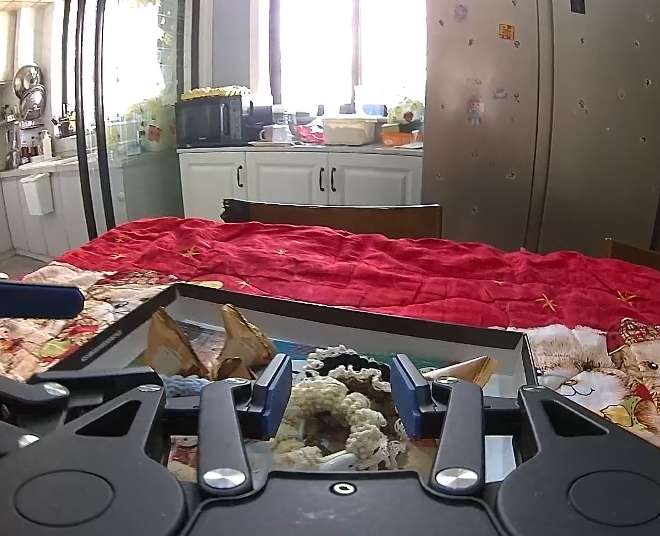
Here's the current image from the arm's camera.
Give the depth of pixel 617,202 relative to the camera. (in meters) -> approx. 1.111 meters
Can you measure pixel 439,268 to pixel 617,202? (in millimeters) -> approx. 1089 millimeters
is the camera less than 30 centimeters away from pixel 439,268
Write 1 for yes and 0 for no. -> 0
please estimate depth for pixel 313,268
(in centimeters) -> approx. 48.7 centimeters
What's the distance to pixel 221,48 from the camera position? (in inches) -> approx. 85.0 inches
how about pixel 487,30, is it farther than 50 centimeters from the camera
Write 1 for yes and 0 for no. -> 1
